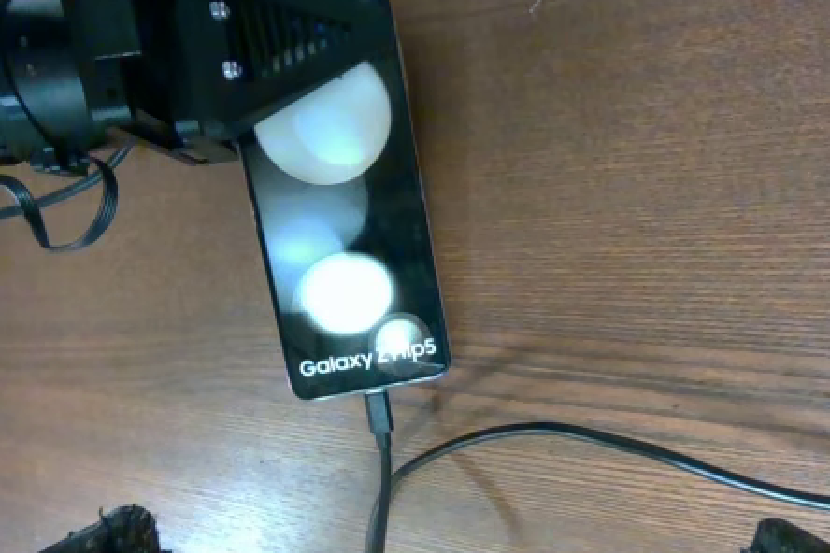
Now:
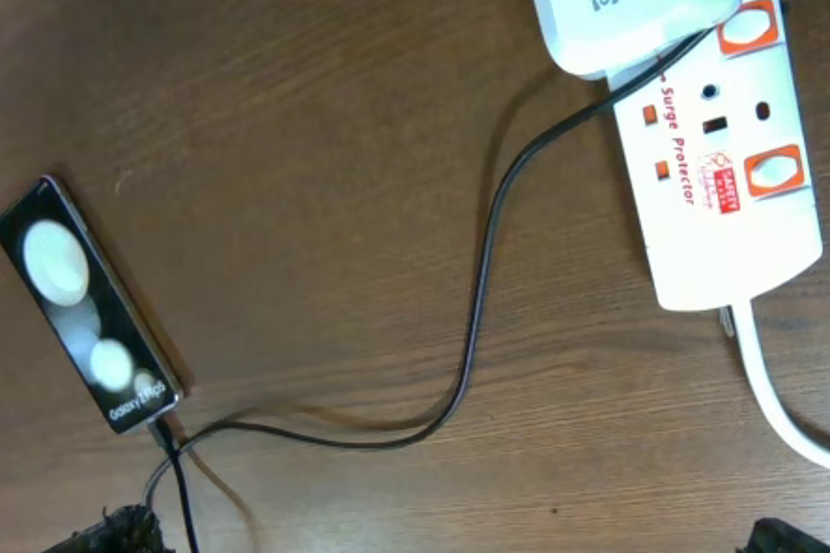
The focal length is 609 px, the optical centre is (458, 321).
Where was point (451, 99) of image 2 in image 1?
out of view
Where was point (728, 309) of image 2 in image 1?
out of view
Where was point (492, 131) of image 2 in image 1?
out of view
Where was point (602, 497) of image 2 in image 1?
out of view
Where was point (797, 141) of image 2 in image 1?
out of view
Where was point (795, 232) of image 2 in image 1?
out of view
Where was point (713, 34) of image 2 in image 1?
out of view
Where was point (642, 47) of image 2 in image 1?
out of view
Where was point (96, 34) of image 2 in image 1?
out of view
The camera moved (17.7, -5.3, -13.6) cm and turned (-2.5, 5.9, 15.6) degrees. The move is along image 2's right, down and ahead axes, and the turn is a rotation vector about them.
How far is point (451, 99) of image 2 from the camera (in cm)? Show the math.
Same point in image 1: out of view, so can't triangulate
Depth ≈ 29.1 cm
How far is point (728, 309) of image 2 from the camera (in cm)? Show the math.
Same point in image 1: out of view, so can't triangulate
Depth ≈ 27.3 cm
